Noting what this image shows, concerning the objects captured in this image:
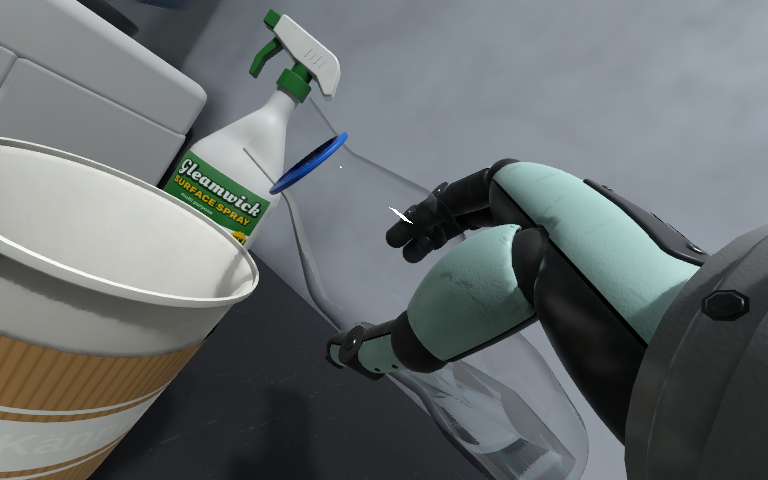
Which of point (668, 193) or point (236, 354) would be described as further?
point (668, 193)

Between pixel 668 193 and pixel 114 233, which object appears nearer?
pixel 114 233

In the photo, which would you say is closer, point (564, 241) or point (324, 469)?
point (564, 241)

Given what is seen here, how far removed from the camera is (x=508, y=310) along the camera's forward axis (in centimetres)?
7.5

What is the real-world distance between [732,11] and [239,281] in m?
0.55

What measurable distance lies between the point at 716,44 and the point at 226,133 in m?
0.53

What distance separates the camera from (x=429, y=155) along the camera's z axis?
45.1 cm

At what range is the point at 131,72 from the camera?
1.507ft

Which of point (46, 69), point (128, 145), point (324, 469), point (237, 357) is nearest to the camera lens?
point (324, 469)

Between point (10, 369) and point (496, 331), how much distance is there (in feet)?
0.37

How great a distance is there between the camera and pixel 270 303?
389mm

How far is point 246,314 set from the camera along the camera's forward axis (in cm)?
33.5

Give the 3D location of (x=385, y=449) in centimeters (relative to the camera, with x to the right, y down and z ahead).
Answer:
(0.1, 17.3, 27.9)

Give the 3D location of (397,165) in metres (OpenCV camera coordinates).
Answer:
(0.019, -0.102, 0.465)

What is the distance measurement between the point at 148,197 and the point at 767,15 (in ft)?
1.89

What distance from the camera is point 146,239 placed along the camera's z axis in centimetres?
15.0

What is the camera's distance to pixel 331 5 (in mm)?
551

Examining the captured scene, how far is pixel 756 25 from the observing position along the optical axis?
13.77 inches

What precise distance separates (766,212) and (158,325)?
19.23 inches

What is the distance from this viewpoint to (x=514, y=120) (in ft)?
1.38

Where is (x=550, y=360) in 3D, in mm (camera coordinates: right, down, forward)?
(180, 130, 366)

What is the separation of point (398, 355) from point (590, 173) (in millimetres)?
382

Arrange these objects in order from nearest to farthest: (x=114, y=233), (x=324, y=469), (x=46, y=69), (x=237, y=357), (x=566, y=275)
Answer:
(x=566, y=275) < (x=114, y=233) < (x=324, y=469) < (x=237, y=357) < (x=46, y=69)
